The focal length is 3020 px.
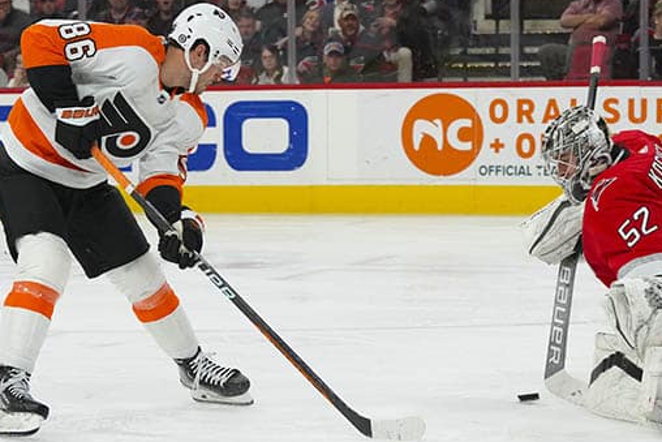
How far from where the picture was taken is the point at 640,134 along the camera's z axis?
7.16 meters

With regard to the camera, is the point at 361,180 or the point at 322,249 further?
the point at 361,180

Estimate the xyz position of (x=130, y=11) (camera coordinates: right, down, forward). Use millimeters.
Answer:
(-1271, -1333, 19218)

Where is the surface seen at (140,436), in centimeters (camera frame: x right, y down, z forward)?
(-43, 48, 674)

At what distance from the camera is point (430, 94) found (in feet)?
59.8

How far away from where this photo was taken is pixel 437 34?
18136 mm

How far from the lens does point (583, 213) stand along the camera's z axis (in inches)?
284

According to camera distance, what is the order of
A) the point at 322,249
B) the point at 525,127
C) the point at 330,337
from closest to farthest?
the point at 330,337 < the point at 322,249 < the point at 525,127

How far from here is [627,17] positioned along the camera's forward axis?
57.2 feet

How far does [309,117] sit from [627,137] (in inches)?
451

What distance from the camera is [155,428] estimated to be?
6.92 m

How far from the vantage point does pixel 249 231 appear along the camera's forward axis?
1641 cm

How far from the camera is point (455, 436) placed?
669 cm

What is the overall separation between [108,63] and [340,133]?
37.8ft

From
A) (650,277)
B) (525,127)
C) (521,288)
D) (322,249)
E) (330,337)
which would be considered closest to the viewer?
(650,277)

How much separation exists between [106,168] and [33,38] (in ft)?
1.16

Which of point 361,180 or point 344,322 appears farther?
point 361,180

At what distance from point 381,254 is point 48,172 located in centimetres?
696

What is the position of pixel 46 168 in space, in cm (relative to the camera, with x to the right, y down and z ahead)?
(-67, -12, 708)

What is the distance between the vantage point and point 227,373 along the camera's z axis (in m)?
7.44

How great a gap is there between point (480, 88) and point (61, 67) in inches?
444

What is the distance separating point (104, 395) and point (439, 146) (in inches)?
416

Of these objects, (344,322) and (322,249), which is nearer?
(344,322)
